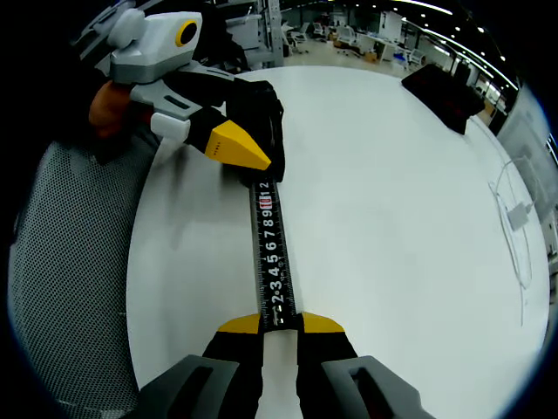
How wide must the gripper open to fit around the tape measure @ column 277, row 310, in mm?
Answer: approximately 21 mm
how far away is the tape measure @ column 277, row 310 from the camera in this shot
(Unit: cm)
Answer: approximately 10.4 cm
